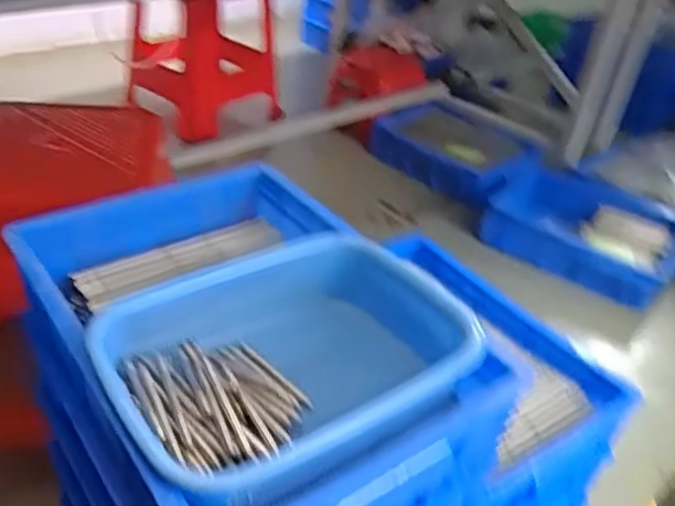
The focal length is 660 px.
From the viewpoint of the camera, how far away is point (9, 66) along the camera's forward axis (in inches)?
82.90

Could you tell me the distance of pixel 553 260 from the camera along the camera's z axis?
1.580 metres

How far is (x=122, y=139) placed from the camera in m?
0.975

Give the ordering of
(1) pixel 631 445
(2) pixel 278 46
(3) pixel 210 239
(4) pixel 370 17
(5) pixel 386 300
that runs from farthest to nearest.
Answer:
(2) pixel 278 46
(4) pixel 370 17
(1) pixel 631 445
(3) pixel 210 239
(5) pixel 386 300

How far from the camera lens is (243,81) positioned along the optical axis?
6.569ft

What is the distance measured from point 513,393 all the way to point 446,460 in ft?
0.248

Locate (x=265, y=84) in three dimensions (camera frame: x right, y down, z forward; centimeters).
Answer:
(-22.4, -52.1, 201.1)

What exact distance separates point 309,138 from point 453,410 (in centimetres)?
128.3

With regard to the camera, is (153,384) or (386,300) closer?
(153,384)

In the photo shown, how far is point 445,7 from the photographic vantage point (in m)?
2.116

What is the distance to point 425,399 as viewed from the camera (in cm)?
48.2

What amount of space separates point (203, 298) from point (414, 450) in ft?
0.743

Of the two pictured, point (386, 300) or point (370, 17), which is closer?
point (386, 300)

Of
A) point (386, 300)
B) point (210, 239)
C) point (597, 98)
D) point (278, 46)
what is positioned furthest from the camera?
point (278, 46)

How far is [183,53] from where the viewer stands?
1.963m

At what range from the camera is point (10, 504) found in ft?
3.076

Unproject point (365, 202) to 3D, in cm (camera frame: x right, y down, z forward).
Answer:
(7.1, -13.2, 171.4)

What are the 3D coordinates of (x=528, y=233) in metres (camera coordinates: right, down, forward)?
(0.445, -0.047, 1.581)

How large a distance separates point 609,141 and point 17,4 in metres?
1.686

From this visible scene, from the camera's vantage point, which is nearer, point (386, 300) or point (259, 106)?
point (386, 300)

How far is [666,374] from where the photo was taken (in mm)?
1381

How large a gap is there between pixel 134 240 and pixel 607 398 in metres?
0.583

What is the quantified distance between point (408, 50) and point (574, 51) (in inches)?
20.31
